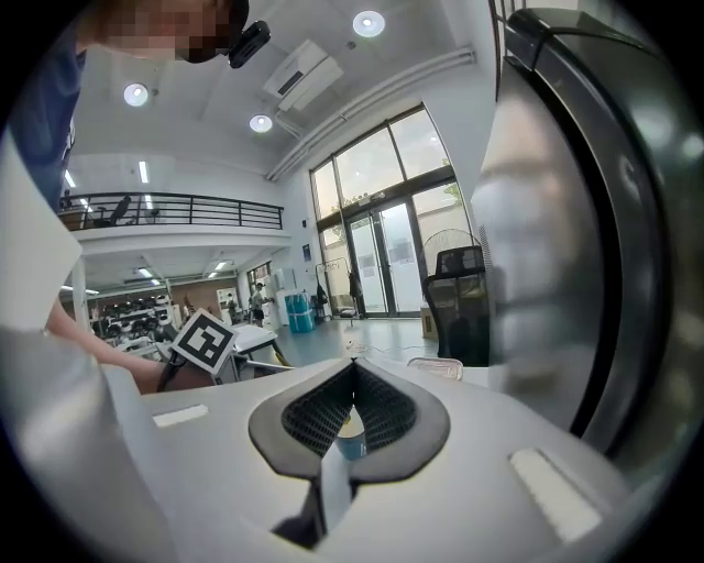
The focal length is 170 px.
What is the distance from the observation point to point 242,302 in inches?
219.25

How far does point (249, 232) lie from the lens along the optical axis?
375.7 centimetres

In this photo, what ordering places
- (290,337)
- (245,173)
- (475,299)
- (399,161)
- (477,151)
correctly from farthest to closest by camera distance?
(245,173) → (290,337) → (399,161) → (477,151) → (475,299)

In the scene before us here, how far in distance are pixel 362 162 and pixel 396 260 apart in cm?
252.6

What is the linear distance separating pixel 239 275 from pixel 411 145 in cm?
700.0

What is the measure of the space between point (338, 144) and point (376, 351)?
483.5cm

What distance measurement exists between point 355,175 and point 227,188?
3.53 m

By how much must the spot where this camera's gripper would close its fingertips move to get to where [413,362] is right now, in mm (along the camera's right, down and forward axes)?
(192, 219, 363)

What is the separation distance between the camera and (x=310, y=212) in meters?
4.37

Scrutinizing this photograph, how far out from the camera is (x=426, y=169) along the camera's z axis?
2.72 meters

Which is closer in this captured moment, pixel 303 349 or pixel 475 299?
pixel 475 299

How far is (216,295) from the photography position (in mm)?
5204

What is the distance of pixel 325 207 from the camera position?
4.34m

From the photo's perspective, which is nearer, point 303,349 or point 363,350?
point 363,350

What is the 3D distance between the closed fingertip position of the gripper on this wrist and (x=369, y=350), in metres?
2.39

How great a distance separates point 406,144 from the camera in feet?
9.32

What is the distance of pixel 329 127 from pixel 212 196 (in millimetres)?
3432

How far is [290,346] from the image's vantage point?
2.86 metres

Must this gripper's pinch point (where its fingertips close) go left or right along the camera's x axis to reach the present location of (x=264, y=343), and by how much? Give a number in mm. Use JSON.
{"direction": "left", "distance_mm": 707}

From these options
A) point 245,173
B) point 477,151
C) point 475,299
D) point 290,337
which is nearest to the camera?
point 475,299

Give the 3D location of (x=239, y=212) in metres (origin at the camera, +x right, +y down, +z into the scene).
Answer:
(-3.142, -1.732, 3.809)

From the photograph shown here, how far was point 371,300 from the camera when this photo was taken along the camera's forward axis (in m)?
3.81

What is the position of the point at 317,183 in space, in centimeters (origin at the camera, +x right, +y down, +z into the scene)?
(-109.8, -276.0, 445.0)

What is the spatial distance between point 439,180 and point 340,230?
2494 millimetres

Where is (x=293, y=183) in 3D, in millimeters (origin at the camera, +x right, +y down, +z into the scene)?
(-1912, -2909, 4582)

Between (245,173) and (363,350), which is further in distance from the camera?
(245,173)

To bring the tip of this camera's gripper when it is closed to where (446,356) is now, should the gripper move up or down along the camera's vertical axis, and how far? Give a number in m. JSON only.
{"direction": "down", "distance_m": 0.415}
